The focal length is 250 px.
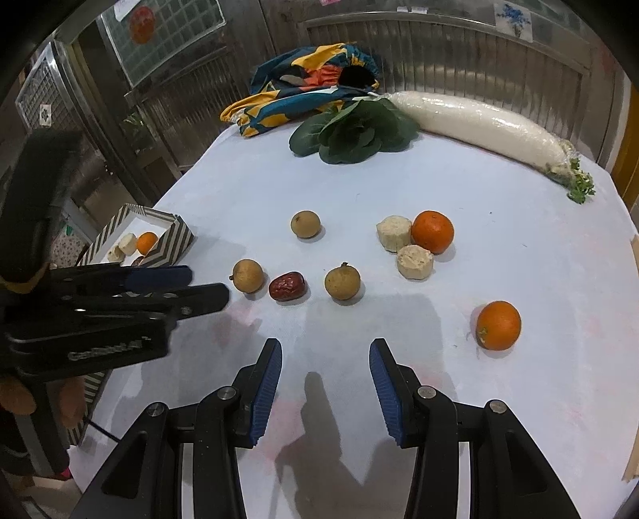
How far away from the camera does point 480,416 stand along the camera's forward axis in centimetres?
6.5

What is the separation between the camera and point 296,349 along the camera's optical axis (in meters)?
0.167

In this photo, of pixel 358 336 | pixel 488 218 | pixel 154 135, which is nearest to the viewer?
pixel 358 336

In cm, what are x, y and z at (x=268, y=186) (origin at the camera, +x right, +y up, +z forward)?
(-6.4, 12.0, 28.1)

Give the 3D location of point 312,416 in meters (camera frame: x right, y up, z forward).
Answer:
(-0.006, -0.084, 0.140)

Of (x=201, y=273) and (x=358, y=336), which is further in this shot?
(x=201, y=273)

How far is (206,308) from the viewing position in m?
0.136

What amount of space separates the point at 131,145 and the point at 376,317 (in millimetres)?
2073

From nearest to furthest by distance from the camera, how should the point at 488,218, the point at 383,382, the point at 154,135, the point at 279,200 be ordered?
the point at 383,382
the point at 488,218
the point at 279,200
the point at 154,135

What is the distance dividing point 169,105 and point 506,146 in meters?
1.067

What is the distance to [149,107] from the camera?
65.6cm

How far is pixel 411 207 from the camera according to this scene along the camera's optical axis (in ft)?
0.706

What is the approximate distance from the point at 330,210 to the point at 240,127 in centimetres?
32.3

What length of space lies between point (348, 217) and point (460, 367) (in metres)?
0.159

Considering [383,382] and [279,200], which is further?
[279,200]

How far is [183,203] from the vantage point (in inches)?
12.44

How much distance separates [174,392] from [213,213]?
8.34 inches

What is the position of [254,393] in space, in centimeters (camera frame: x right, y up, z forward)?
(-2.4, -3.9, 7.9)

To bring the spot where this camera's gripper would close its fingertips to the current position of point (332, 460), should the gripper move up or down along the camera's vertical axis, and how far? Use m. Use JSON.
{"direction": "down", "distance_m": 0.071}

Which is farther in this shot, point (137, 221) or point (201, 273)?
point (137, 221)

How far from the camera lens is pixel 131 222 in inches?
13.31

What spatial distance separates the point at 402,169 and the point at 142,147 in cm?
192.8

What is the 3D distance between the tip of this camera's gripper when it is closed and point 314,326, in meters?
0.045

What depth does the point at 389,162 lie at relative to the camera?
0.260 metres

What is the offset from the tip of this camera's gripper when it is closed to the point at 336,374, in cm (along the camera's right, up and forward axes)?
(0.8, -2.2, 2.3)

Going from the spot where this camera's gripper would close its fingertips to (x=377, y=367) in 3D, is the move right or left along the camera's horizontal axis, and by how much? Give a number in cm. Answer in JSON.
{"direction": "right", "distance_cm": 2.4}

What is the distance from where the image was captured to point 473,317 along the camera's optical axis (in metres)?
0.150
